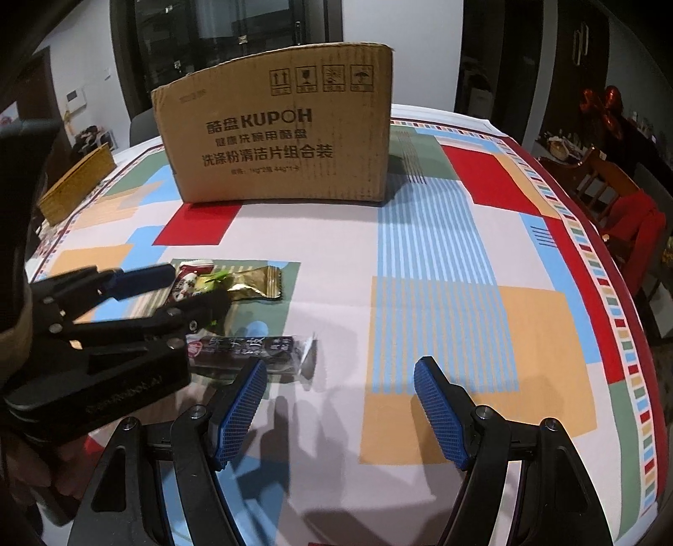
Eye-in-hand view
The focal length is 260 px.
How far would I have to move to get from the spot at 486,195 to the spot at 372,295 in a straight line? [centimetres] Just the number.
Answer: 20.4
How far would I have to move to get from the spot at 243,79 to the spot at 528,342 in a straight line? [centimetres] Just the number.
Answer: 29.8
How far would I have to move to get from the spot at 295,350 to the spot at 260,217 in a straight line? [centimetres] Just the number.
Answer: 15.2
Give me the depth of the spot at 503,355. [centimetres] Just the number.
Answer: 14.5
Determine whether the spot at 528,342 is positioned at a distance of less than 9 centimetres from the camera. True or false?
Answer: False
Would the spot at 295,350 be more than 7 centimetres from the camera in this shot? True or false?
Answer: True
